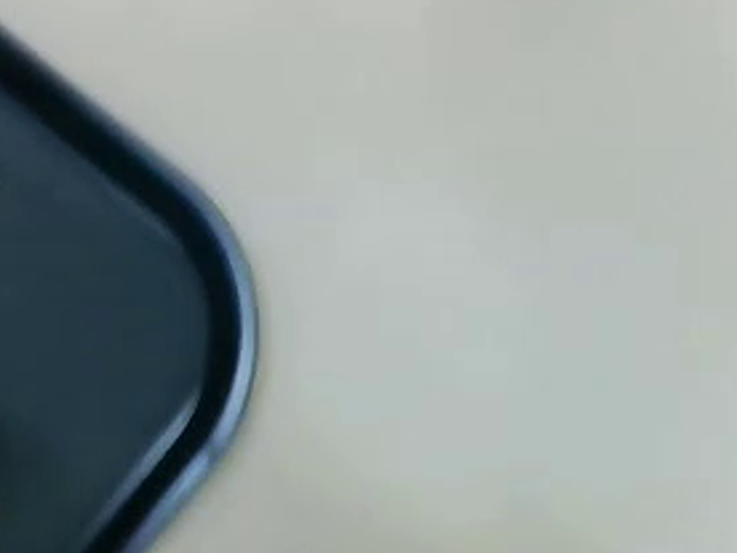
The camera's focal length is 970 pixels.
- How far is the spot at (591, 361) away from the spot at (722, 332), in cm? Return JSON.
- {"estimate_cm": 4.3}
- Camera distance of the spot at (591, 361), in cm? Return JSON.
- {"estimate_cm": 27.9}
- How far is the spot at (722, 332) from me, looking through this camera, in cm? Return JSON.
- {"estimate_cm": 28.2}
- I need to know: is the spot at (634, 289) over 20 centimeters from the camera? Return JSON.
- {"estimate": true}
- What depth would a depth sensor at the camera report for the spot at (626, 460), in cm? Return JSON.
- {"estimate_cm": 27.4}
